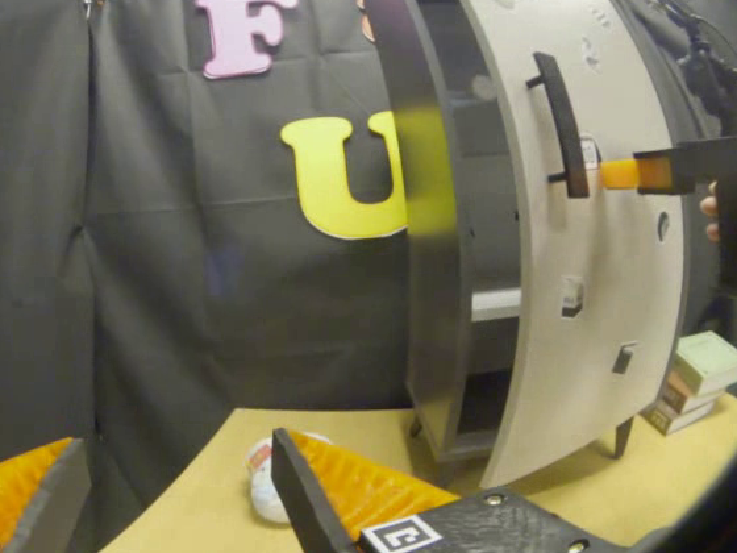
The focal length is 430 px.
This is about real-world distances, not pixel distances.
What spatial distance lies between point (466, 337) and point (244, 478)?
470 mm

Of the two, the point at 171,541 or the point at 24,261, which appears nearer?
the point at 171,541

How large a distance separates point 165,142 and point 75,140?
0.25 meters

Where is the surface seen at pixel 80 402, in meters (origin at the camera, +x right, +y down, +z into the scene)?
(-0.669, 0.388, 0.827)

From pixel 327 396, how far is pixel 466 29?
1002 mm

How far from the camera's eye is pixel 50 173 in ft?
2.43

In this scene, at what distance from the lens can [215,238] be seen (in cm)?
93.0

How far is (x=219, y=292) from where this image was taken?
3.104 ft

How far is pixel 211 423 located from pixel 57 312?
1.706ft

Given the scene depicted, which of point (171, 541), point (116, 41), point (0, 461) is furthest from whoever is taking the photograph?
point (116, 41)

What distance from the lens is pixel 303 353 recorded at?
38.72 inches

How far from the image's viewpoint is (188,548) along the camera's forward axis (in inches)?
17.11

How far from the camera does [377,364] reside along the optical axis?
996 mm

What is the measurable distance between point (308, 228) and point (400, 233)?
0.21 m

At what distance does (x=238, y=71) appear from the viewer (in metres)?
0.92

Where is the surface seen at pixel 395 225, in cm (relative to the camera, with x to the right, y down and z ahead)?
(6.3, -12.3, 93.7)

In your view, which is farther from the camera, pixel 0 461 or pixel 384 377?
pixel 384 377

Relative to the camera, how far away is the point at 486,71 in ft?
2.58

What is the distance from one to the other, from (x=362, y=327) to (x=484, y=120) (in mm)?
570

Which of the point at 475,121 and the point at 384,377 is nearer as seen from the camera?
the point at 475,121

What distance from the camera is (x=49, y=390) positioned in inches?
28.25

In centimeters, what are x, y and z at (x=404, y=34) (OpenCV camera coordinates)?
(8.7, -36.3, 50.4)

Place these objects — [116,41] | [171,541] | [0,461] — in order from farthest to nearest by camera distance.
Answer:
[116,41], [0,461], [171,541]
